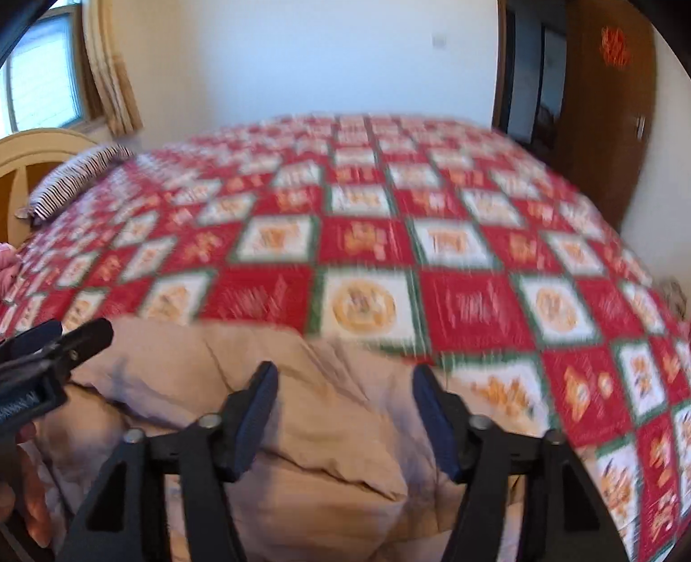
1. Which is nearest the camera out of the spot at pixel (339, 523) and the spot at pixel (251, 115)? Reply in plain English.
Of the spot at pixel (339, 523) and the spot at pixel (251, 115), the one in front from the camera's view is the spot at pixel (339, 523).
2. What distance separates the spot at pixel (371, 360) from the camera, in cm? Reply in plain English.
The spot at pixel (371, 360) lies at roughly 15.8 centimetres from the camera.
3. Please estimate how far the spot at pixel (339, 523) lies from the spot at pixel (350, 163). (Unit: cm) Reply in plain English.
The distance of the spot at pixel (339, 523) from the spot at pixel (350, 163) is about 51.1 centimetres.
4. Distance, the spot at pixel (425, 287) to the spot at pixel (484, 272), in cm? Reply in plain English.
The real-world distance between the spot at pixel (425, 287) and the spot at pixel (484, 272) is approximately 7.0 centimetres.
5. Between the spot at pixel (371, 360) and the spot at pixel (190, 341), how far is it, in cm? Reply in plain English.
Going straight from the spot at pixel (190, 341) to the spot at pixel (371, 360) covers 11.8 centimetres.
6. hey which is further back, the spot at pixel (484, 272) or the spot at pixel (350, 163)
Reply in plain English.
Between the spot at pixel (484, 272) and the spot at pixel (350, 163), the one lying at greater depth is the spot at pixel (350, 163).
